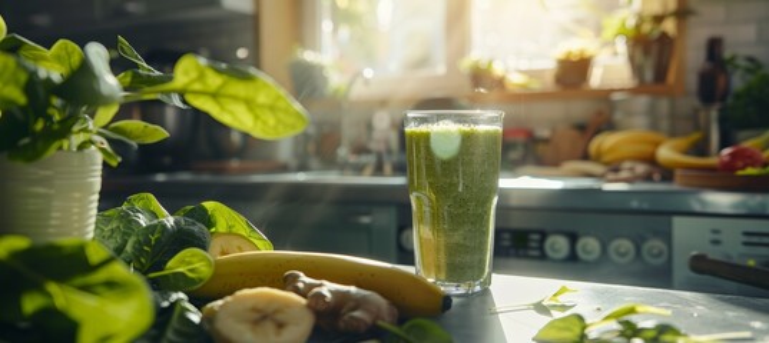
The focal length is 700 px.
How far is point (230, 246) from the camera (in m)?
0.713
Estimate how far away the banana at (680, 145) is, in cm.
199.9
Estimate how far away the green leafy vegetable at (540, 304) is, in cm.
65.1
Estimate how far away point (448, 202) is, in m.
0.776
